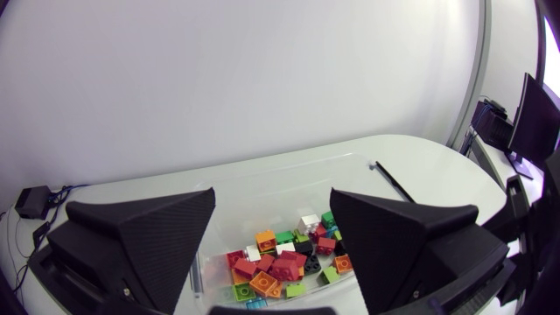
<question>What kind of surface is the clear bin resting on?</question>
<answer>A white tabletop</answer>
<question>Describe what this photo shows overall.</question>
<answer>Two dark gripper fingers reach in from either side over a white table. Between them is a clear plastic bin holding a pile of colourful toy bricks. A plain pale wall is behind the table, and a dark monitor is visible at the right edge.</answer>
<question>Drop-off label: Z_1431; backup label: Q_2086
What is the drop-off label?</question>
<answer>The drop-off label is Z_1431.</answer>
<question>The spot at pixel (311, 144) nearer to the lens than the spot at pixel (185, 291)? Yes or no?</question>
<answer>no</answer>
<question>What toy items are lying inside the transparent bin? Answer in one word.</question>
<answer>Bricks</answer>
<question>What's the camera depth reading for the spot at pixel (290, 253)? Use cm.</question>
<answer>Seen from the camera, the spot at pixel (290, 253) lies at a depth of 29.0 cm.</answer>
<question>Which is nearer in depth, the spot at pixel (435, 110) or the container seen at (262, 185)?</question>
<answer>From the camera's viewpoint, the closer of the spot at pixel (435, 110) and the container seen at (262, 185) is the container seen at (262, 185).</answer>
